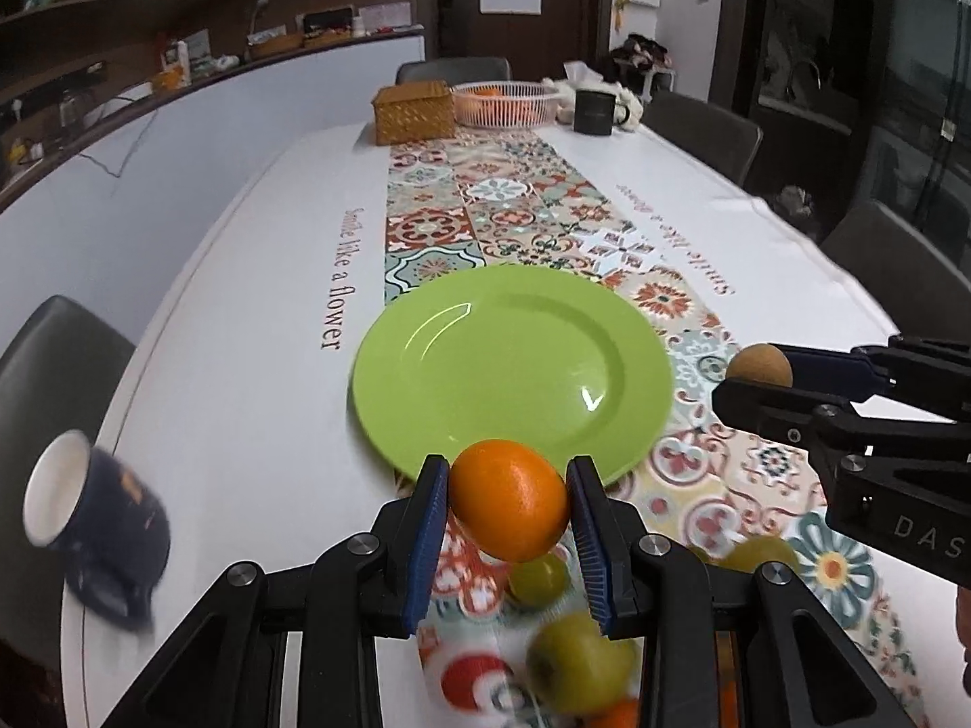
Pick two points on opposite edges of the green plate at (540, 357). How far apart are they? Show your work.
Actual size ≈ 21.6 cm
Edges: (354, 366), (671, 378)
Size in pixels = √((671 − 354)² + (378 − 366)²) = 317 px
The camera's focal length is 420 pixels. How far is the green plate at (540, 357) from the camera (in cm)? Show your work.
Depth = focal length × actual size / size in pixels = 420 × 21.6 / 317 = 28.6 cm
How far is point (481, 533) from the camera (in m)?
0.096
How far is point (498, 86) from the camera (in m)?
0.867
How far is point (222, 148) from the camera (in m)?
1.214
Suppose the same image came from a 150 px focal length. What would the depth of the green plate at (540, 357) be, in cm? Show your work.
Depth = focal length × actual size / size in pixels = 150 × 21.6 / 317 = 10.2 cm
